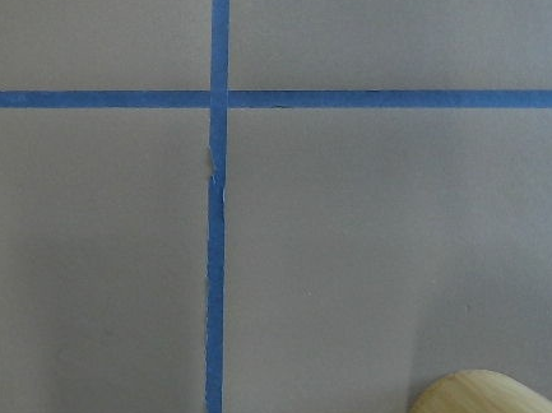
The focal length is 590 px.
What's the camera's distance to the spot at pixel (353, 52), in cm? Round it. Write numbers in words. thirty-five centimetres
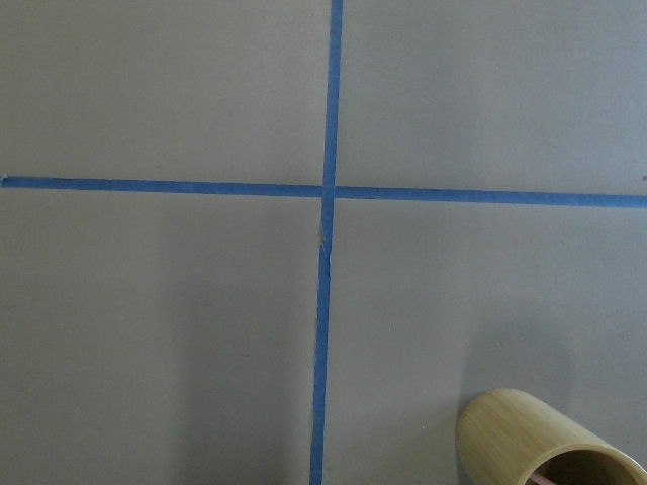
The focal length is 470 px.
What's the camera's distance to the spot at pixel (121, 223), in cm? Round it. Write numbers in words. forty centimetres
